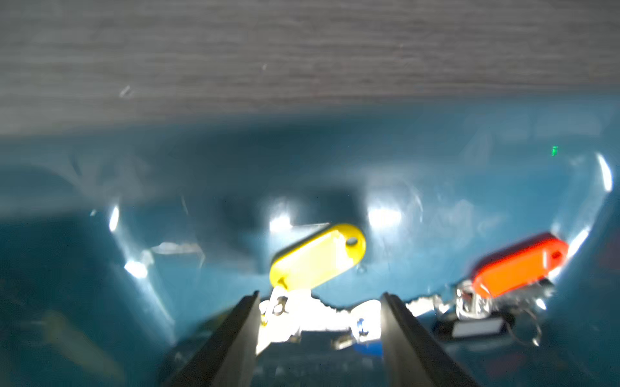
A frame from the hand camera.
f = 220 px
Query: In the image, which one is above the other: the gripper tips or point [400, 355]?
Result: The gripper tips
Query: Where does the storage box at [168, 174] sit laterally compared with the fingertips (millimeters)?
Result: 58 millimeters left
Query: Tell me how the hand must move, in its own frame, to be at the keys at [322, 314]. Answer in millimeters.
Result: 4 millimeters right, then 22 millimeters down, then 13 millimeters forward
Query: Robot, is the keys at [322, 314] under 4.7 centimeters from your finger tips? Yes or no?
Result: Yes
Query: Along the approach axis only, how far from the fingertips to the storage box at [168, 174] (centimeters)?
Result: 1.7 centimeters
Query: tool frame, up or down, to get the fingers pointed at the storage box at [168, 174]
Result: Up
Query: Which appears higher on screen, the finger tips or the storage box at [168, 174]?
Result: The storage box at [168, 174]
